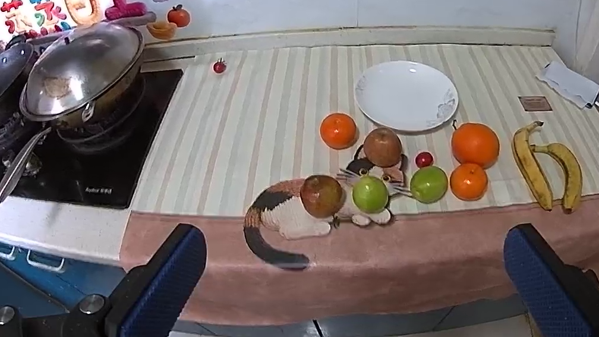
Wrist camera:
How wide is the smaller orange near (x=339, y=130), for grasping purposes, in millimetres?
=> 67 mm
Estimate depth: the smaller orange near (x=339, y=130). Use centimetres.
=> 63.5 cm
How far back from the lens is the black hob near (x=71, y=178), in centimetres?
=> 58.3 cm
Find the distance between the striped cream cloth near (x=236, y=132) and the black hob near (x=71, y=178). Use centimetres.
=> 38.4 cm
